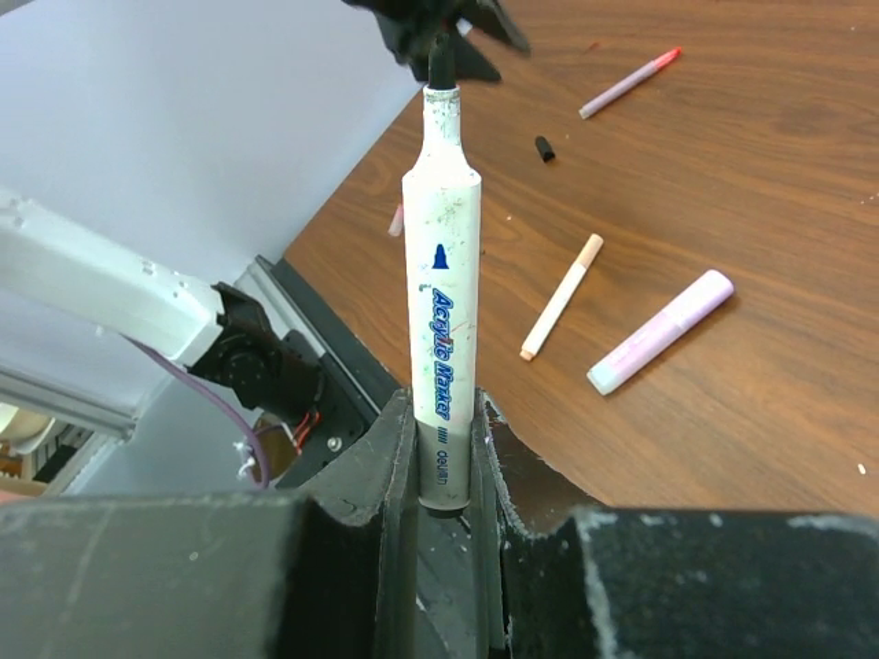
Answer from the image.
<question>Judging by the image, how wide do you think the white marker @ x=441, y=188 is, in metres? Reply in plain English.</question>
<answer>0.013 m wide.</answer>
<question>what depth is the white marker @ x=441, y=188 at
Answer in metres. Reply in plain English.</question>
<answer>Approximately 0.087 m.</answer>
